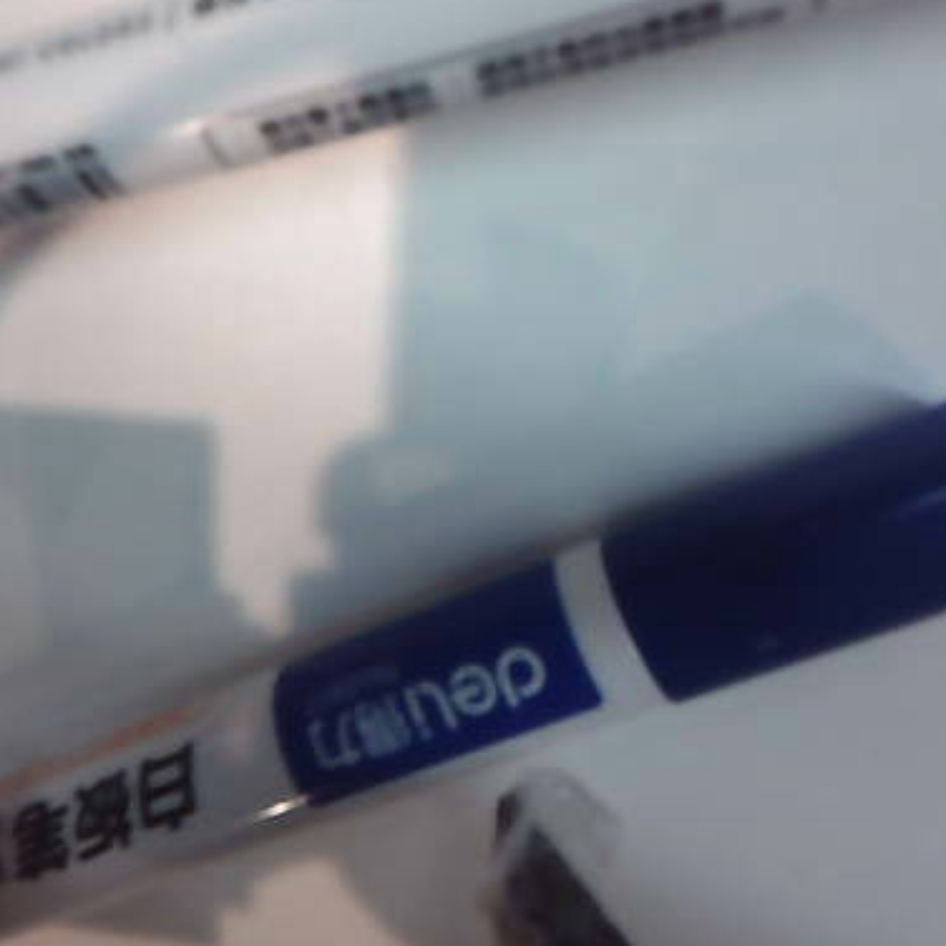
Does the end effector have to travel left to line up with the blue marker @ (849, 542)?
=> no
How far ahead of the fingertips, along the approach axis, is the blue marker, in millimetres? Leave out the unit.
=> 8
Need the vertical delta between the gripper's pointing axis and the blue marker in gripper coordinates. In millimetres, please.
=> 23 up
